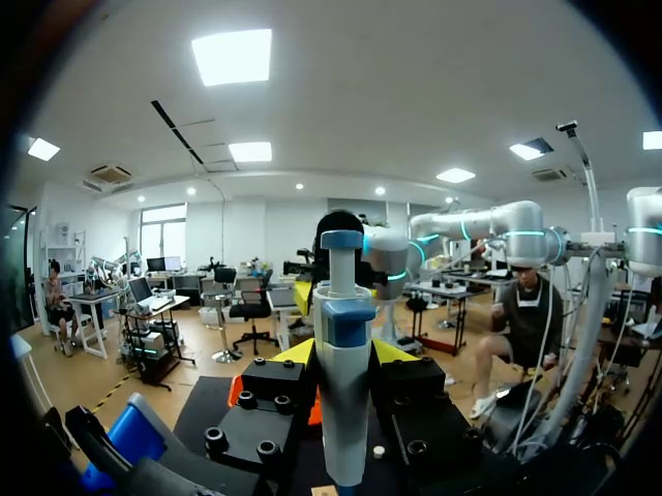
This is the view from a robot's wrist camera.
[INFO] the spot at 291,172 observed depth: 358 cm.
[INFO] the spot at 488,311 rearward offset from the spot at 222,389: 291 cm.
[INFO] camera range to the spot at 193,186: 344 cm.
